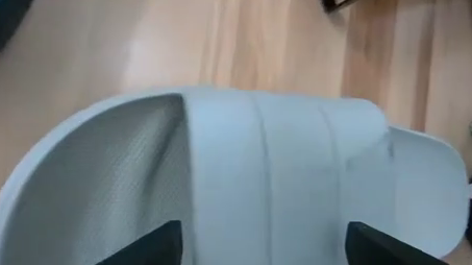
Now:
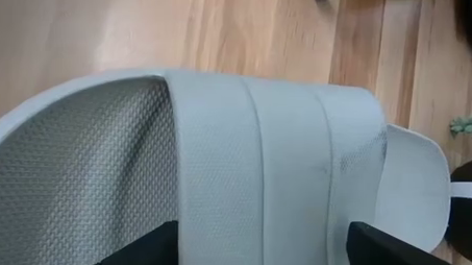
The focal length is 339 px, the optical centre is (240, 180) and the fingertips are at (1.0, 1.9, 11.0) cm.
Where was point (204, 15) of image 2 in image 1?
[219, 35]
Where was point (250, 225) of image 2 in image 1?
[258, 225]
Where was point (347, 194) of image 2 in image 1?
[349, 194]
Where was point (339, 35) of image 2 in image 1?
[350, 46]
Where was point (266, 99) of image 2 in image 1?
[270, 112]
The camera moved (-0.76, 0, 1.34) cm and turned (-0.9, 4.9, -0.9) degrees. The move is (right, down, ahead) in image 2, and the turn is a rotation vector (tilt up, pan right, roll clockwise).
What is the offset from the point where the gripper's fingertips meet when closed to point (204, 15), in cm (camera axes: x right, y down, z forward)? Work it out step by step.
Match in image 1: (219, 35)
Lens distortion: small
Without the rotation = (219, 35) rotated by (0.9, -4.9, 0.9) degrees = (192, 27)
Disparity in x = 192 - 204 = -12 px
Pixels from centre = 192 - 240 = -48 px
Depth = (focal length * move right - pixels from centre * move ahead) / disparity = (339 * (-0.76) - (-48) * 1.34) / (-12) = (-257.64 - (-64.32)) / (-12) = -193.32 / (-12) = 16.1 cm
Right of the camera = (x - centre x) * depth / focal length = (204 - 240) * 16.1 / 339 = -1.7 cm
Down from the camera = (y - centre y) * depth / focal length = (15 - 180) * 16.1 / 339 = -7.8 cm
Offset = (right, down, depth) - fingertips = (-1.7, -7.8, 16.1) - (1.0, 1.9, 11.0) = (-2.7, -9.7, 5.1) cm
Between the fingers? no
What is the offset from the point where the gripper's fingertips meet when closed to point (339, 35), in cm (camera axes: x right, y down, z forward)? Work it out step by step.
Match in image 1: (350, 46)
Lens distortion: small
Without the rotation = (350, 46) rotated by (0.9, -4.9, 0.9) degrees = (321, 45)
Disparity in x = 321 - 339 = -18 px
Pixels from centre = 321 - 240 = 81 px
Depth = (focal length * move right - pixels from centre * move ahead) / disparity = (339 * (-0.76) - 81 * 1.34) / (-18) = (-257.64 - 108.54) / (-18) = -366.18 / (-18) = 20.3 cm
Right of the camera = (x - centre x) * depth / focal length = (339 - 240) * 20.3 / 339 = 5.9 cm
Down from the camera = (y - centre y) * depth / focal length = (35 - 180) * 20.3 / 339 = -8.7 cm
Offset = (right, down, depth) - fingertips = (5.9, -8.7, 20.3) - (1.0, 1.9, 11.0) = (4.9, -10.6, 9.3) cm
Between the fingers? no
